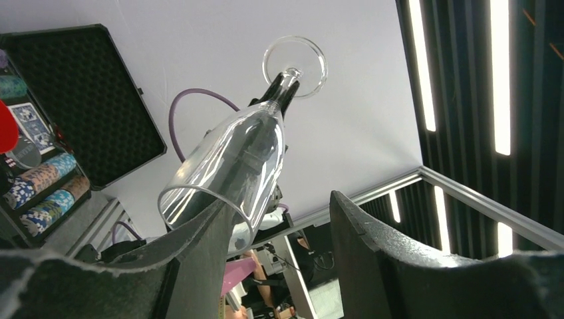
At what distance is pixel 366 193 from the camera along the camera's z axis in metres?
0.95

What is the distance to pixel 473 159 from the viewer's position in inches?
86.26

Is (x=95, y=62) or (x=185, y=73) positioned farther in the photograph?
(x=185, y=73)

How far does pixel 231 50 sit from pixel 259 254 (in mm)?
796

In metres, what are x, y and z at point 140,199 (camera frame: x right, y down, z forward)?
(-0.417, 0.111, 0.817)

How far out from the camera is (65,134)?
0.59 meters

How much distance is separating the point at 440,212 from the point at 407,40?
168.1 centimetres

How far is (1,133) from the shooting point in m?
0.31

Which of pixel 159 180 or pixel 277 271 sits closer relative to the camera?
pixel 159 180

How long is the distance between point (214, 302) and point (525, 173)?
7.582ft

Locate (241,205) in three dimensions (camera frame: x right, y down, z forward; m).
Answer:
(-0.021, 0.021, 0.133)

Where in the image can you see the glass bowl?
[233,166]

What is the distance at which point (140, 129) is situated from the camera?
0.71m

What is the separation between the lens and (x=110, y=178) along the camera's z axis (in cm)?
65.8

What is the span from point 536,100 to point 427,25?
971 millimetres

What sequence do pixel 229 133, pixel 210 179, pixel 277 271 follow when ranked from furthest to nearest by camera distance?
pixel 277 271 > pixel 229 133 > pixel 210 179

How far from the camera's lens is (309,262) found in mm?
1161

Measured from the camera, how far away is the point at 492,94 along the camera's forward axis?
1844 mm
